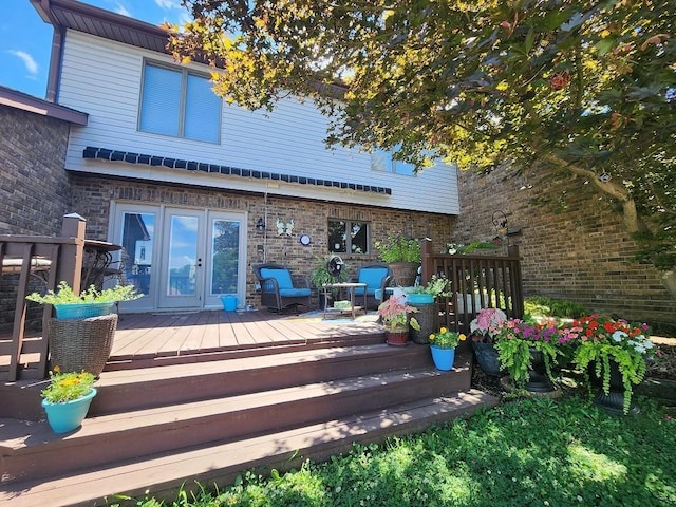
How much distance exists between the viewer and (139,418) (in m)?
2.10

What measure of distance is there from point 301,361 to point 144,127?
5.83 metres

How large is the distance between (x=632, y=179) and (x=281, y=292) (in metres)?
6.03

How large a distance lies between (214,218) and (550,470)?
21.1 feet

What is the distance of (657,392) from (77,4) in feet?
31.3

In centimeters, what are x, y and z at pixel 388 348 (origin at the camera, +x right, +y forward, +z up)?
(54, 328, -101)

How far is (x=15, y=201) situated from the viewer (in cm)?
410

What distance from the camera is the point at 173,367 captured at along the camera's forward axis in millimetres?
2619

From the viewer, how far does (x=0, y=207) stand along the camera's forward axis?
3.83 meters

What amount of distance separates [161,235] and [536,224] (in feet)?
26.2

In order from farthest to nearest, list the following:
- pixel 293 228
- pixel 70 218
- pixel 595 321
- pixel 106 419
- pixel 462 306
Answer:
1. pixel 293 228
2. pixel 462 306
3. pixel 595 321
4. pixel 70 218
5. pixel 106 419

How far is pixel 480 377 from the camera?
3.47m

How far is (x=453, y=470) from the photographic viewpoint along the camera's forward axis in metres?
2.04

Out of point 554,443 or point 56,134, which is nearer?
point 554,443

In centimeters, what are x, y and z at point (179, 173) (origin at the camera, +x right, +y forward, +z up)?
(-303, 586, 152)

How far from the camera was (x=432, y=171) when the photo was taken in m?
8.88

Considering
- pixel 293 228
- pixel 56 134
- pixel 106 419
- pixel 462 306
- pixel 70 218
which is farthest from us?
pixel 293 228

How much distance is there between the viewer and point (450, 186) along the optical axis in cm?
910

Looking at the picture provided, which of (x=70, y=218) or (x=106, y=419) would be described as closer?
(x=106, y=419)

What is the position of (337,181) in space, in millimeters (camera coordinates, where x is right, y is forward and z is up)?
(-13, 7508, 1766)

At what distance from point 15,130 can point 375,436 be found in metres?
5.73

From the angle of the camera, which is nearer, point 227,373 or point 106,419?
point 106,419

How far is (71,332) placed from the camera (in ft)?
7.04
